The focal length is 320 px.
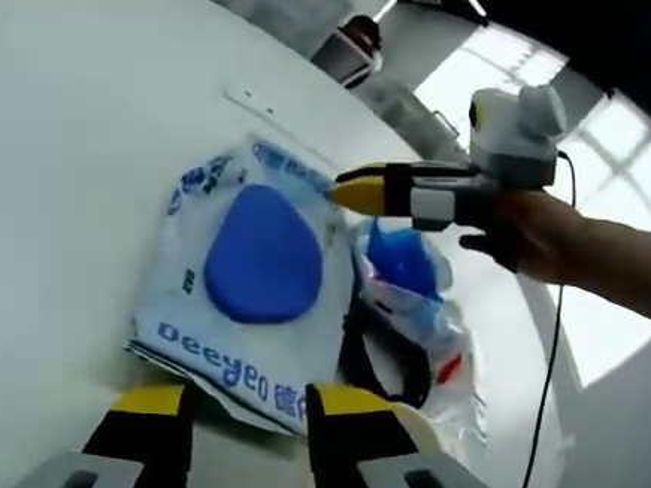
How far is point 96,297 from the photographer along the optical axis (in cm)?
10.9

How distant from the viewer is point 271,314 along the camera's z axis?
0.160 m

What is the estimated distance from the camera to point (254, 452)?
0.393 feet

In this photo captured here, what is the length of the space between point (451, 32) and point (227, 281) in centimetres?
537.9

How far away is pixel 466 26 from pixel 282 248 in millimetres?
5297

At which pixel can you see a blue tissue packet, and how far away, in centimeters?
(403, 264), 26.3 centimeters

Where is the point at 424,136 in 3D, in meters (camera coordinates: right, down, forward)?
(0.537, -0.547, 1.538)

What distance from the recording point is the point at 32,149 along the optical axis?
0.371ft

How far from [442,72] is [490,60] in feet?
2.595

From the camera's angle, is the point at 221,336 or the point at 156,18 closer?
the point at 221,336

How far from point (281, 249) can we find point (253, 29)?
0.703 m

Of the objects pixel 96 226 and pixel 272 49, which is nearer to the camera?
pixel 96 226

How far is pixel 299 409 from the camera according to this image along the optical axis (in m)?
0.138

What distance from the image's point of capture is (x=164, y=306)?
12.0 centimetres

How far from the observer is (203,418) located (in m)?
0.114

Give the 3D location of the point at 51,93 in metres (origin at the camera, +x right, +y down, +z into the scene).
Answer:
(-0.185, -0.108, 0.140)

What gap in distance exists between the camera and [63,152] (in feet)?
0.424

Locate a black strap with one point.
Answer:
(377, 363)

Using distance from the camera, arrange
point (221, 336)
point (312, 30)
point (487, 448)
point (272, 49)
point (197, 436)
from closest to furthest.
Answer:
point (197, 436) → point (221, 336) → point (487, 448) → point (272, 49) → point (312, 30)
